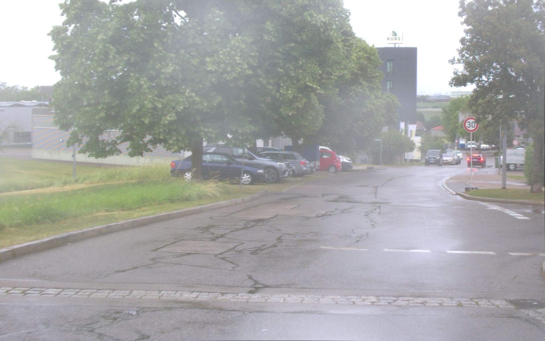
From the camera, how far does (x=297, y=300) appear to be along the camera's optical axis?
10076mm

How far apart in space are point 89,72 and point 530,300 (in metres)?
21.6

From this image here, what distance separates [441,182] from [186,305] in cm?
3026

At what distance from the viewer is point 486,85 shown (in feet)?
109

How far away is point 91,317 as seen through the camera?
874 centimetres

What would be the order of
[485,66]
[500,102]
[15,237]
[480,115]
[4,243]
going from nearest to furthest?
[4,243] < [15,237] < [485,66] < [500,102] < [480,115]

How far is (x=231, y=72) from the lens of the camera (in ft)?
99.5

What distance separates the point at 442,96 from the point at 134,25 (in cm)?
1361

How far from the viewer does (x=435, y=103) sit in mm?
38841

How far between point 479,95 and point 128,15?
12108 millimetres

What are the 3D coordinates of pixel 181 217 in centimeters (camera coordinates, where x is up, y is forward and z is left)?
(-101, 1962, 179)

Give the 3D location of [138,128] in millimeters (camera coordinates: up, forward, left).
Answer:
(1374, 35020, 4762)

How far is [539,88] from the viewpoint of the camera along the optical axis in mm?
31728

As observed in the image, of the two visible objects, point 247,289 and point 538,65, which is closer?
point 247,289

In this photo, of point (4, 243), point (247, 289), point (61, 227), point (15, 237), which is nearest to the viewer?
point (247, 289)

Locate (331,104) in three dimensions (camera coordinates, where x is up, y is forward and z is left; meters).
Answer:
(3.33, 52.13, -3.26)

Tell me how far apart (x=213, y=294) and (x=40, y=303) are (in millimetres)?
1879

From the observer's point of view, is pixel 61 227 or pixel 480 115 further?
pixel 480 115

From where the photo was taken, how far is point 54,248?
13.9 metres

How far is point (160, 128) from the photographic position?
30.4 m

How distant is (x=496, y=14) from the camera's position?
31895mm

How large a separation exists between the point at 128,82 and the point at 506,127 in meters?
13.5

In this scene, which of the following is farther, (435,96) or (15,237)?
(435,96)
